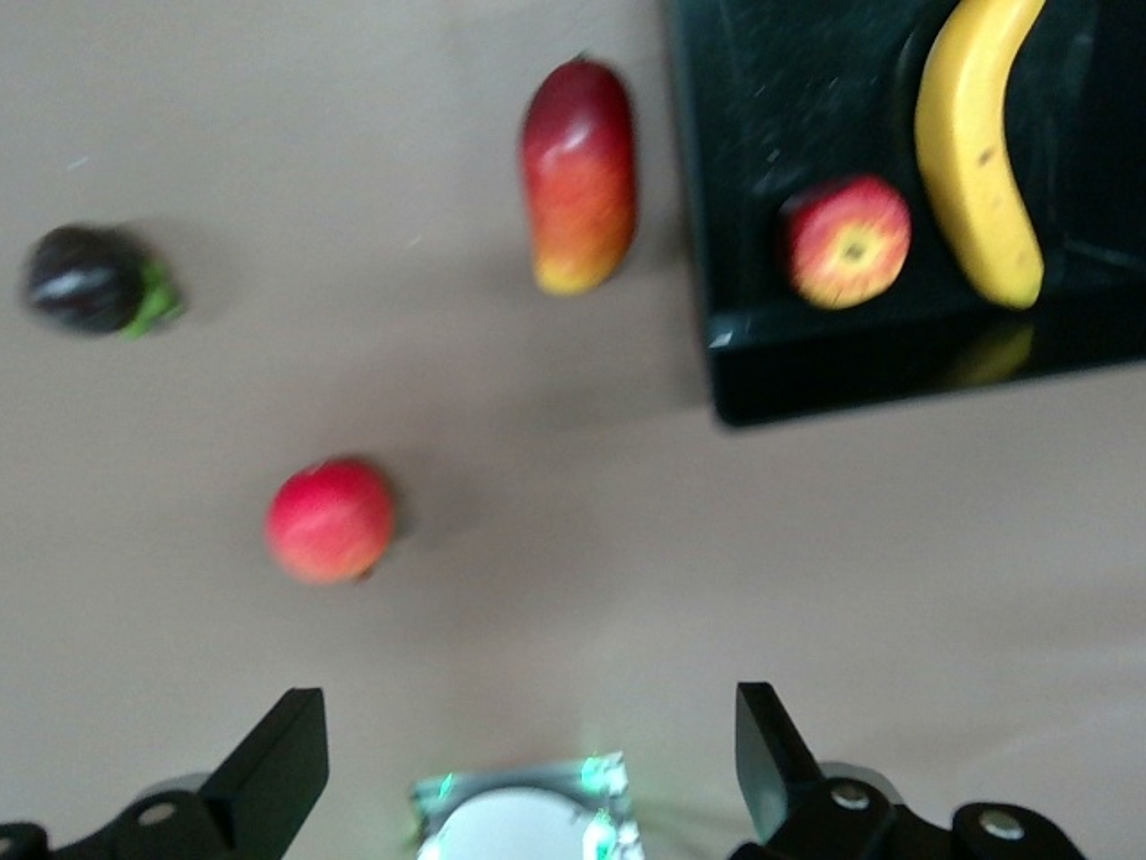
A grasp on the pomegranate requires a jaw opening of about 0.08 m.
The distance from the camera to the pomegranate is 0.44 m.
